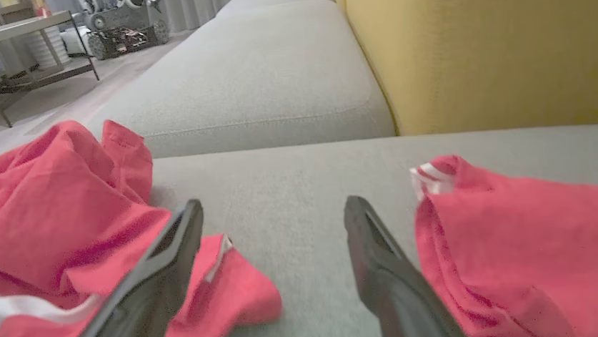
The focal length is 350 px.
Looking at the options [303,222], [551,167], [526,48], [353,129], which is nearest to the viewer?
[303,222]

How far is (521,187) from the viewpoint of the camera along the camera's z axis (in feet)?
0.68

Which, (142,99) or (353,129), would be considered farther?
(142,99)

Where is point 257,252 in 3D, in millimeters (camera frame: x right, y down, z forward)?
(-27, 56, 230)

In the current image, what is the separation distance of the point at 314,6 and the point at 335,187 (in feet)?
3.67

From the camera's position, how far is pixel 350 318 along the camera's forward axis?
18.3 centimetres

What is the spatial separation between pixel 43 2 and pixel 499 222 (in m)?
2.56

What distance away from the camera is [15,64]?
2.64m

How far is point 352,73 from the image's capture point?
638 mm

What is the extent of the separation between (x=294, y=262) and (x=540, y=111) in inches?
16.18

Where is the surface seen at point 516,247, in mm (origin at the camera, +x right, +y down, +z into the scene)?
(106, 39, 178)

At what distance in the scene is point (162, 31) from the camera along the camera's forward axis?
312.3cm

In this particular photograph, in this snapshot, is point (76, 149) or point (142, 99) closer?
point (76, 149)

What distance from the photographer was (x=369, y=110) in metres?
0.56

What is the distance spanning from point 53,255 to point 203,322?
9.4 centimetres

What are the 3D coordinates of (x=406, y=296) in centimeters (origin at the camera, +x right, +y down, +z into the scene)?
(2.2, 2.6, 7.3)

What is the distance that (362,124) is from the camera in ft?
1.79

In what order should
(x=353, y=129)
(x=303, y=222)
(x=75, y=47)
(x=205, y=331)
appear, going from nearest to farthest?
(x=205, y=331)
(x=303, y=222)
(x=353, y=129)
(x=75, y=47)

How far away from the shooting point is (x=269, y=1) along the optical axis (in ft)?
5.21

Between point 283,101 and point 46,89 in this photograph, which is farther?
point 46,89

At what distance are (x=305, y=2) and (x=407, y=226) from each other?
4.144 feet

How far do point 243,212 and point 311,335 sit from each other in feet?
0.39

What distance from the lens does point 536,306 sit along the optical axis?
0.456ft
